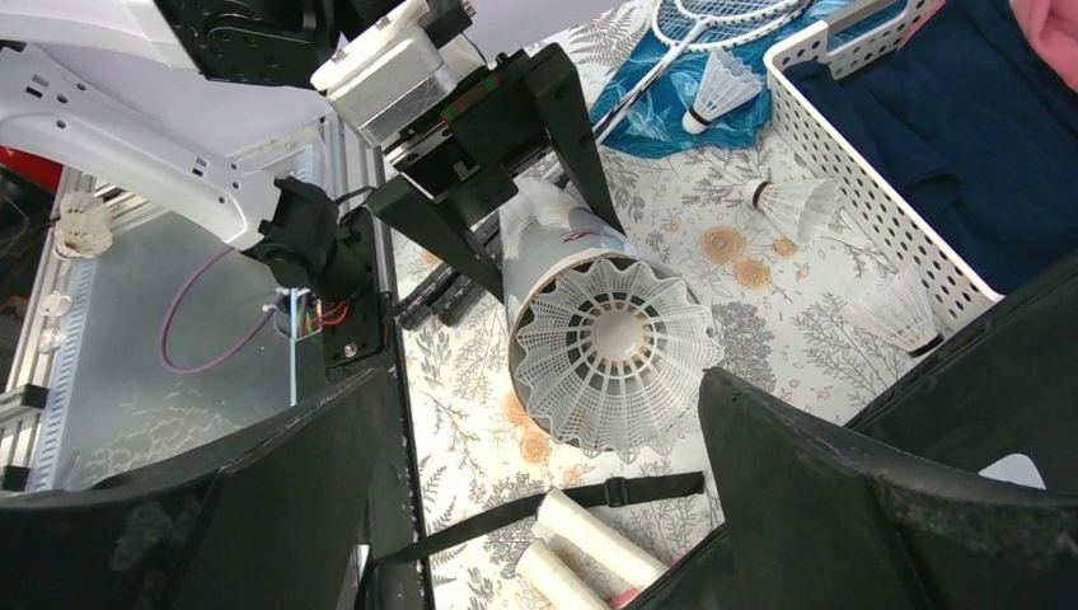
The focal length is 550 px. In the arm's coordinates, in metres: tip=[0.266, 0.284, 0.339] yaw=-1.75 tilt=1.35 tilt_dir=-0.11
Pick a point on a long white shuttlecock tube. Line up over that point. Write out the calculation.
Long white shuttlecock tube: at (573, 524)
Going straight down, the gripper lands at: (578, 418)
Gap right in the picture ≈ -0.068 m
Gap up in the picture ≈ -0.008 m
Picture right, in the arm's axes = (cos(yaw), sin(yaw)) = (cos(-1.75), sin(-1.75)) = (-0.178, -0.984)
Picture up, in the arm's axes = (-sin(yaw), cos(yaw)) = (0.984, -0.178)
Move = gap right × picture right + gap up × picture up = -0.068 × (-0.178, -0.984) + (-0.008) × (0.984, -0.178) = (0.004, 0.068) m
Goal = tip + move = (0.266, 0.284) + (0.004, 0.068) = (0.270, 0.352) m
Distance to move = √(0.004² + 0.068²) = 0.068 m
Already lined up (within 0.02 m)? 0.068 ≥ 0.02, so no
